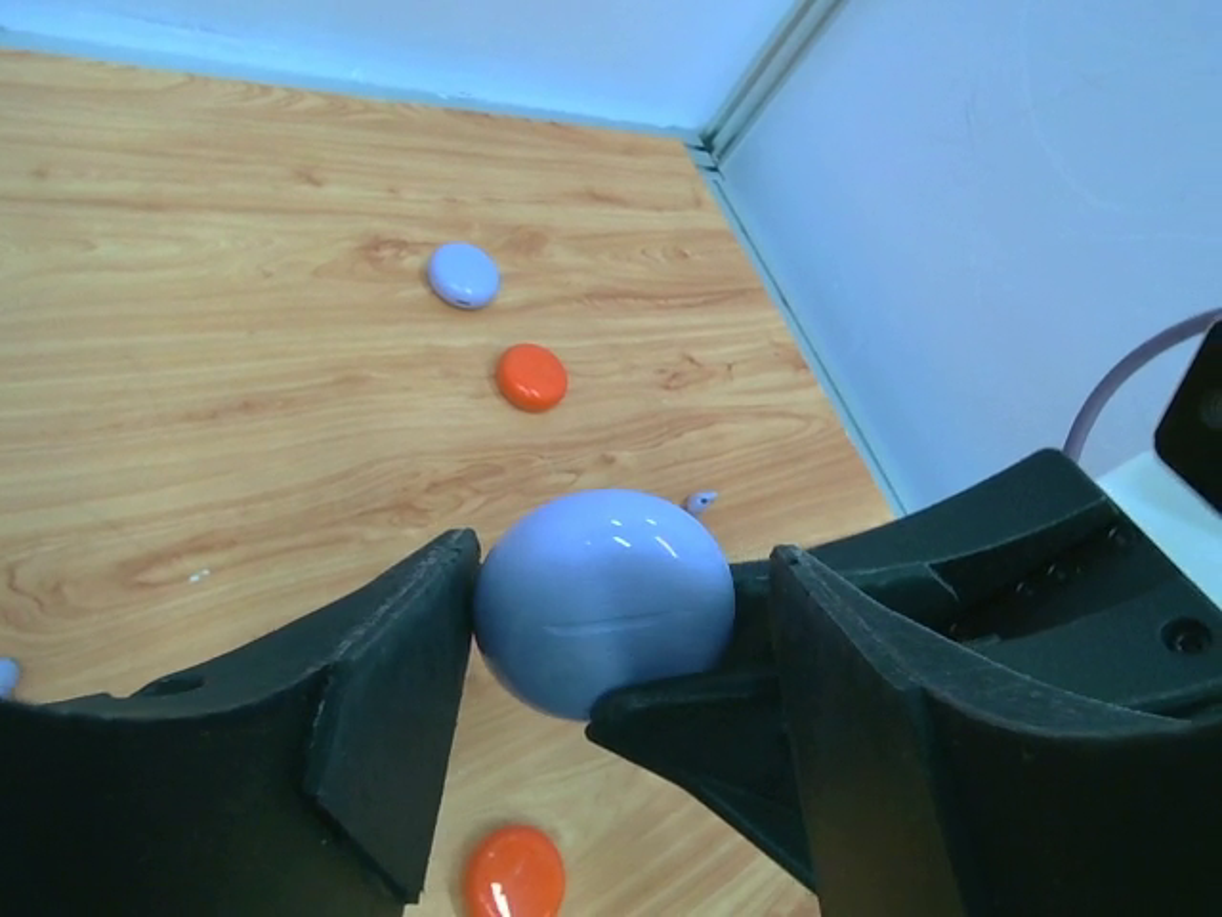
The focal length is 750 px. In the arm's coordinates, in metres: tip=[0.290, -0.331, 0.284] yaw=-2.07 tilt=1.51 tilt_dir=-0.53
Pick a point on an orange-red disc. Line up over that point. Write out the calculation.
Orange-red disc: pixel (516, 868)
Where the gripper would land: (619, 557)
Offset right in the image ≈ 0.081 m (as if seen from straight overhead; perspective puts the point's pixel left of the landing spot)
Offset up in the image ≈ -0.022 m
Image right, in the arm's axes = (cos(yaw), sin(yaw)) = (cos(-2.07), sin(-2.07)) = (-0.479, -0.878)
Image up, in the arm's axes = (-sin(yaw), cos(yaw)) = (0.878, -0.479)
Move = offset right × image right + offset up × image up = 0.081 × (-0.479, -0.878) + (-0.022) × (0.878, -0.479) = (-0.058, -0.061) m
New position = tip + move = (0.290, -0.331) + (-0.058, -0.061) = (0.232, -0.392) m
Distance to move = √((-0.058)² + (-0.061)²) = 0.084 m
Lined up before moving (within 0.02 m)? 0.084 ≥ 0.02, so no
